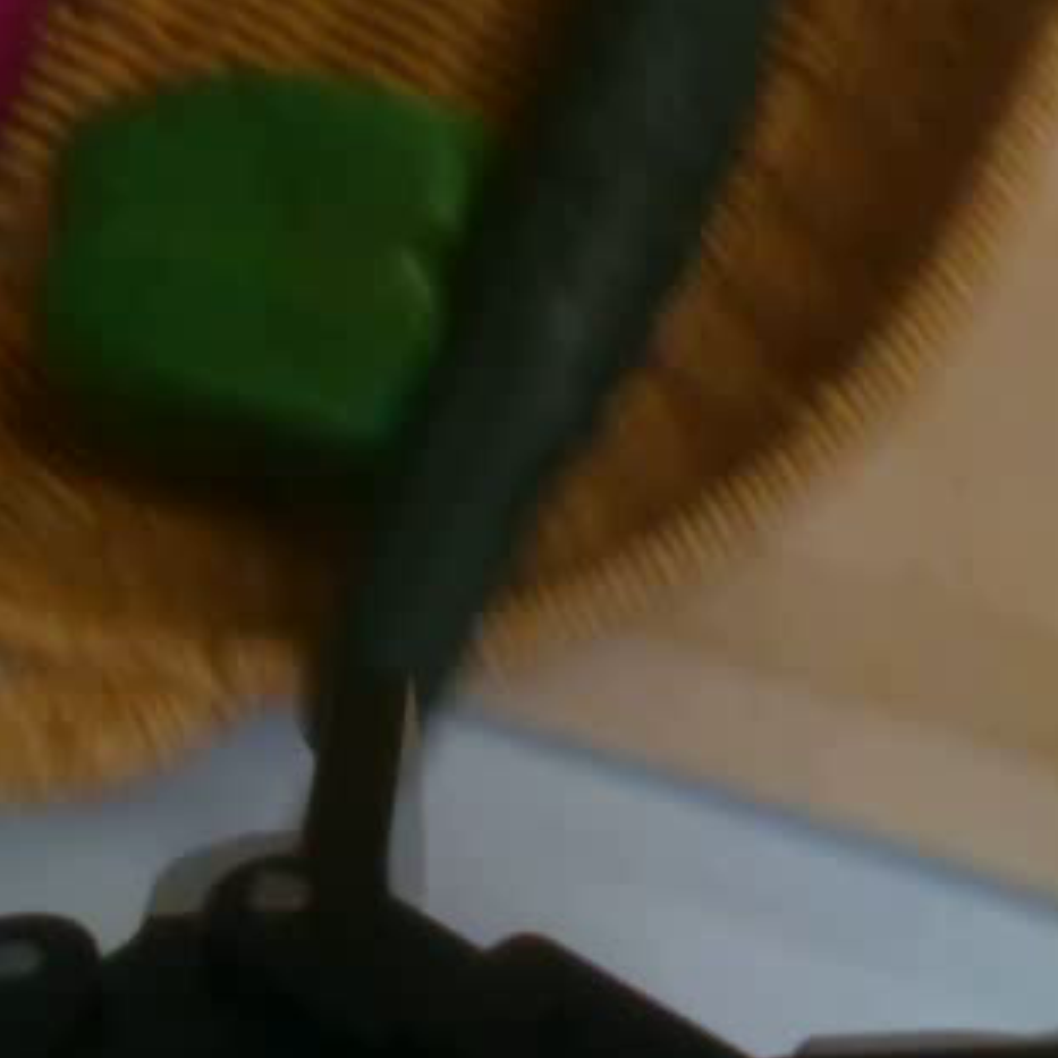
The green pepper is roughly 7.0 centimetres across.
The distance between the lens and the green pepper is 34.6 centimetres.
